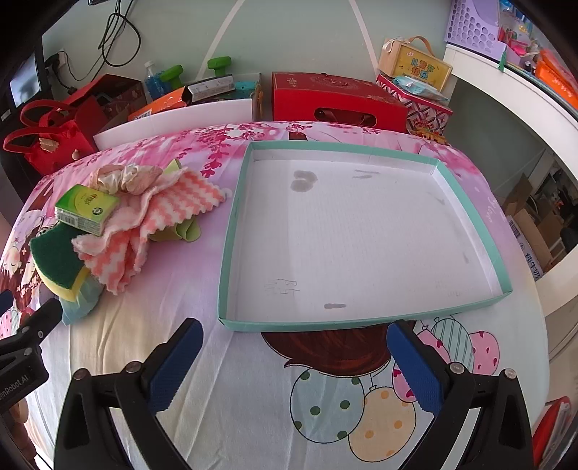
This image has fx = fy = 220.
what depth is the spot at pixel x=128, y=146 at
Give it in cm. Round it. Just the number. 32
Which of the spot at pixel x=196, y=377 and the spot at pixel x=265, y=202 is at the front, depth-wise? spot at pixel x=196, y=377
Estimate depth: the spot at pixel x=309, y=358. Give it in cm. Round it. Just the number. 16
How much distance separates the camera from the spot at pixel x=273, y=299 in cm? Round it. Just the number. 18
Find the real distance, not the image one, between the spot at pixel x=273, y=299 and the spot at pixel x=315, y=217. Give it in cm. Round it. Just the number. 10
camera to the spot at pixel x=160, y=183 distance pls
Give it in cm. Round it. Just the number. 19
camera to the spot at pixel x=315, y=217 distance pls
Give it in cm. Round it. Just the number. 23
